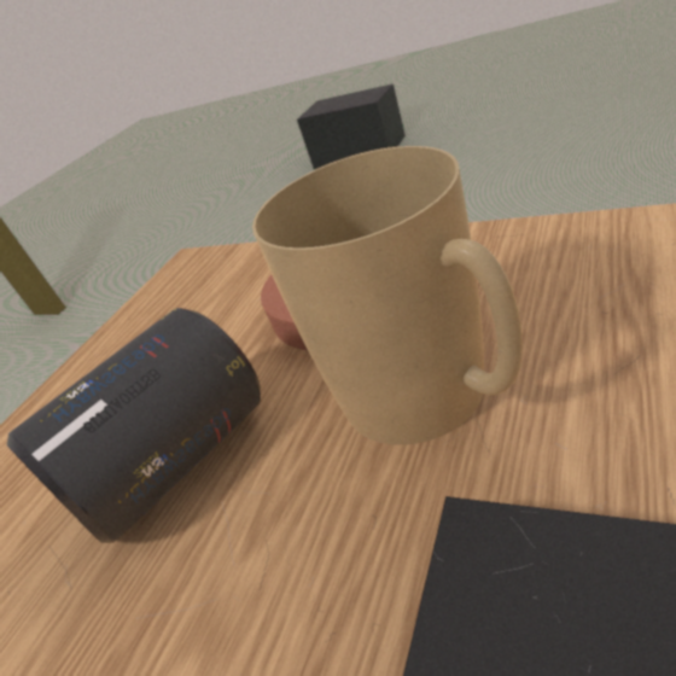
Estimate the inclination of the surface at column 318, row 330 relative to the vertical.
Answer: 2 deg
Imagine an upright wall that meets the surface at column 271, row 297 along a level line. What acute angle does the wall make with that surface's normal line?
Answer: 0 deg
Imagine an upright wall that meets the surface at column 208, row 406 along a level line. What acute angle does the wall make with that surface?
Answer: 8 deg
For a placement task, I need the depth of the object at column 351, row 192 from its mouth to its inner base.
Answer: 114 millimeters
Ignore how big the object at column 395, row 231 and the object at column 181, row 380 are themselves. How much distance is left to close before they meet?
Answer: 36 millimeters
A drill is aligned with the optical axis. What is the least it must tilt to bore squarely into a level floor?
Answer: 55 deg
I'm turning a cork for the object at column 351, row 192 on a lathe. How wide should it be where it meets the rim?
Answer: 89 millimeters
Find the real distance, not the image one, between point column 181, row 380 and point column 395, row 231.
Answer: 136 millimeters
